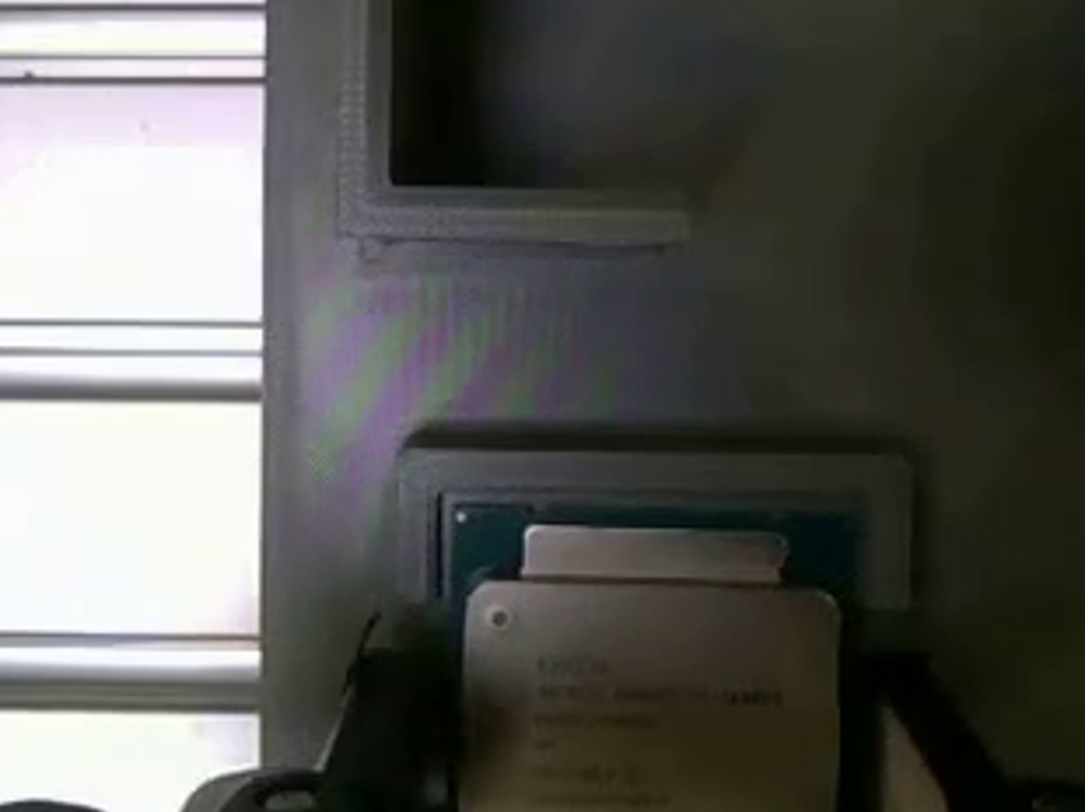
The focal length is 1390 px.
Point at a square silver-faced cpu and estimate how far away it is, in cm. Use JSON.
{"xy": [652, 729], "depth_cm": 15.4}
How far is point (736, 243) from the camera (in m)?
0.164
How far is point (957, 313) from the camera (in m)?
0.164
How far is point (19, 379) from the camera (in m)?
0.175
